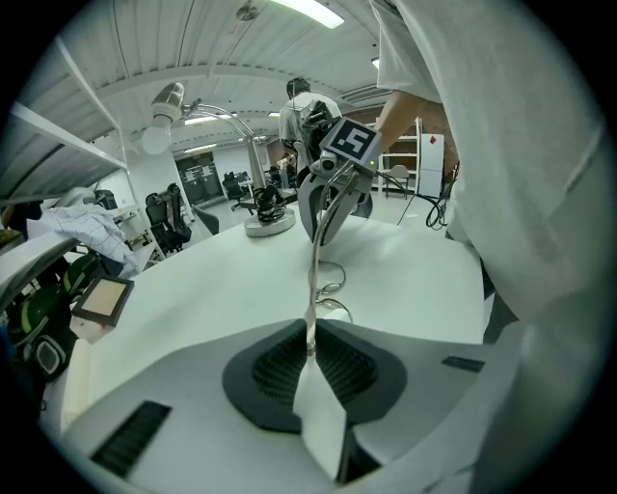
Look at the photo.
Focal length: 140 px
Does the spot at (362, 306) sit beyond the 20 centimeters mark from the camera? No
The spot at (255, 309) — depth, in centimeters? 17.3 centimeters from the camera.
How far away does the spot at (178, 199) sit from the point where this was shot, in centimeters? 161.9 centimeters or so.
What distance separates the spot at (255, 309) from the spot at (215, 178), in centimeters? About 588.1 centimeters, straight-line.
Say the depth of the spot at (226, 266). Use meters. That's 0.269 meters.
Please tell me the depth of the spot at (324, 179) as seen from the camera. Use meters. 0.222 meters or so.
